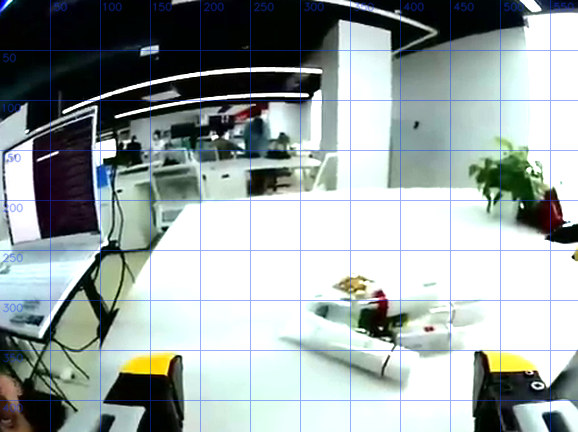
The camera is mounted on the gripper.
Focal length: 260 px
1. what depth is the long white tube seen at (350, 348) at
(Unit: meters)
The scene depth at the long white tube seen at (350, 348) is 0.29 metres.
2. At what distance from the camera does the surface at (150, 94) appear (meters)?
The photo places the surface at (150, 94) at a depth of 4.73 metres.
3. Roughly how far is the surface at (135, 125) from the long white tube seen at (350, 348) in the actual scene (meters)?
The surface at (135, 125) and the long white tube seen at (350, 348) are 6.66 metres apart.
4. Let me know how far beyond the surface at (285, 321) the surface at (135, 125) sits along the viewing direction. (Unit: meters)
The distance from the camera to the surface at (135, 125) exceeds that to the surface at (285, 321) by 4.74 metres.
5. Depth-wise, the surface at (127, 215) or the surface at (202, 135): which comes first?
Between the surface at (127, 215) and the surface at (202, 135), the lens is nearest to the surface at (127, 215).
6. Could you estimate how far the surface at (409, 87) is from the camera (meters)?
The estimated depth of the surface at (409, 87) from the camera is 3.18 metres.
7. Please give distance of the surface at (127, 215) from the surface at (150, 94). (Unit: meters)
The surface at (127, 215) and the surface at (150, 94) are 4.07 metres apart.
